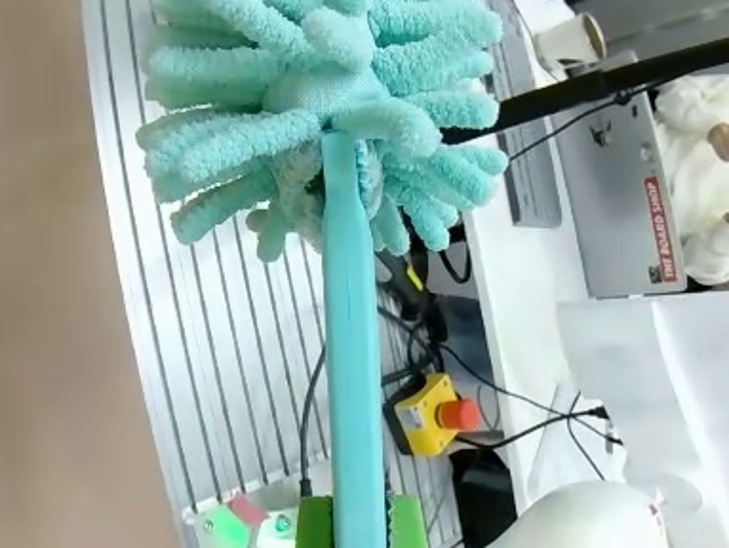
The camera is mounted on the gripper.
shallower of the point at <278, 430> and the point at <526, 499> - the point at <278, 430>
the point at <227, 491> compared to the point at <27, 480>, nearer - the point at <27, 480>
camera-to-point at <166, 244> distance - 62 cm
depth at the point at <575, 128> - 102 cm
